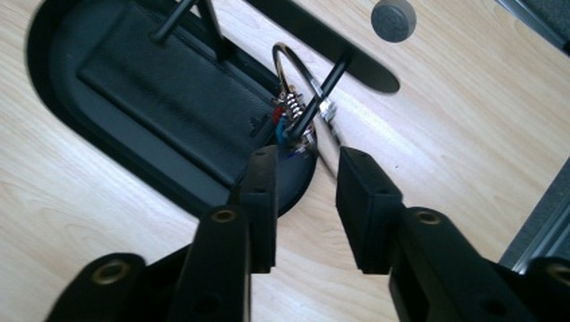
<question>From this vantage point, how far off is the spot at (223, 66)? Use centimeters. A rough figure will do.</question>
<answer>30 cm.</answer>
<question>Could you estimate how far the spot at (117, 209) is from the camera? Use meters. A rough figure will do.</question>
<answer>It's 0.30 m away.</answer>
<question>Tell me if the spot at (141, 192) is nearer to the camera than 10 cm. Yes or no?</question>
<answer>no</answer>
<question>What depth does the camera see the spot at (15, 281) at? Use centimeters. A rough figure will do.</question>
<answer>I'd say 29 cm.</answer>
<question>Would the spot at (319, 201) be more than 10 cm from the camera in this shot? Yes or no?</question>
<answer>yes</answer>
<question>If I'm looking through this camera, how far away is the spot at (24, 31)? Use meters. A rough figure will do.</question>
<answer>Depth: 0.29 m.</answer>
